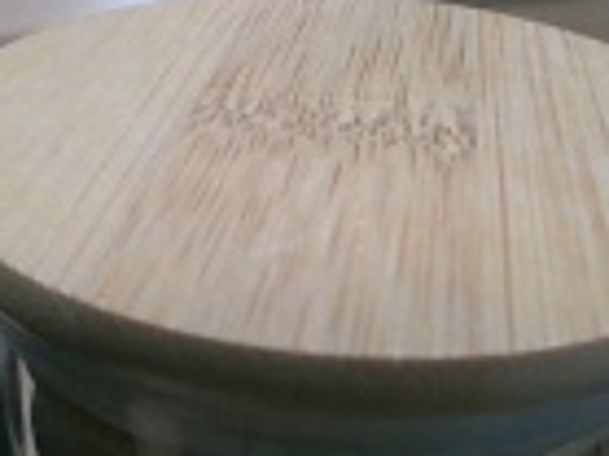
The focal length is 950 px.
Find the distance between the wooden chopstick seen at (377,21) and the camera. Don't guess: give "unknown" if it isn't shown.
unknown

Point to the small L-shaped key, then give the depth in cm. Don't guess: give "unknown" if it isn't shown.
unknown

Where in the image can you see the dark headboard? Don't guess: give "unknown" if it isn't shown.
unknown

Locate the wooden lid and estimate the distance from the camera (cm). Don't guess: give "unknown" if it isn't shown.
(352,181), 7.2cm

